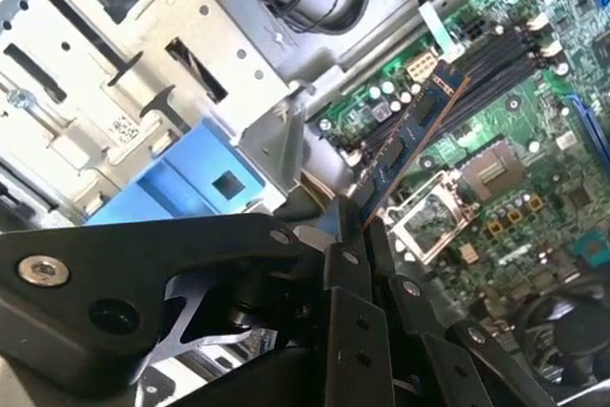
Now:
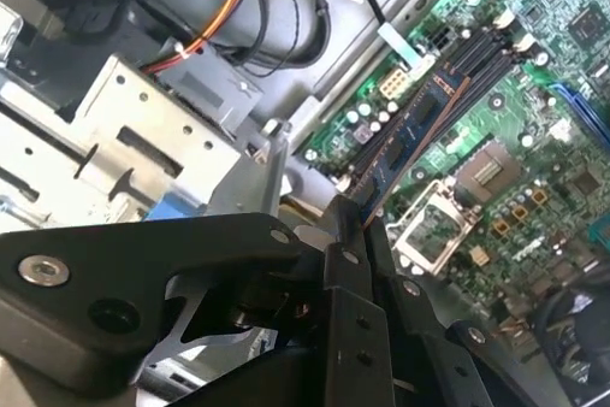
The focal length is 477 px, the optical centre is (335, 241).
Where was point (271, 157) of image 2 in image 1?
[289, 117]
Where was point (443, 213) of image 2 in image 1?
[442, 205]
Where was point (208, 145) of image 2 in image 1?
[259, 74]
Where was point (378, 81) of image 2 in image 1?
[406, 61]
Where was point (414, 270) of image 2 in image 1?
[407, 256]
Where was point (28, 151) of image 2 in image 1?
[65, 45]
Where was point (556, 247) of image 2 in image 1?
[542, 255]
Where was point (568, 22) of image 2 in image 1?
[593, 38]
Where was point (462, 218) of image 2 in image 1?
[460, 213]
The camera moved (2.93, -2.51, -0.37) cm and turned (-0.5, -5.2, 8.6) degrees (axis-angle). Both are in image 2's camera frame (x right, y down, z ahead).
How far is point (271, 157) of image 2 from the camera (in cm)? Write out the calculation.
In image 1: (289, 117)
Lens distortion: small
Corrected for the turn = (289, 117) rotated by (0.5, 5.2, -8.6) degrees = (314, 118)
Parallax in x = 314 − 271 = 43 px
Pixels from centre = 314 − 335 = -21 px
Depth = (focal length × move right − pixels from centre × move ahead) / parallax = (477 × 2.93 − (-21) × (-0.37)) / 43 = (1397.61 − 7.77) / 43 = 1389.84 / 43 = 32.3 cm
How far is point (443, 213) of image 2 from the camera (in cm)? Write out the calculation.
In image 1: (442, 205)
Lens distortion: small
Corrected for the turn = (442, 205) rotated by (0.5, 5.2, -8.6) degrees = (481, 181)
Parallax in x = 481 − 443 = 38 px
Pixels from centre = 481 − 335 = 146 px
Depth = (focal length × move right − pixels from centre × move ahead) / parallax = (477 × 2.93 − 146 × (-0.37)) / 38 = (1397.61 − (-54.02)) / 38 = 1451.63 / 38 = 38.2 cm
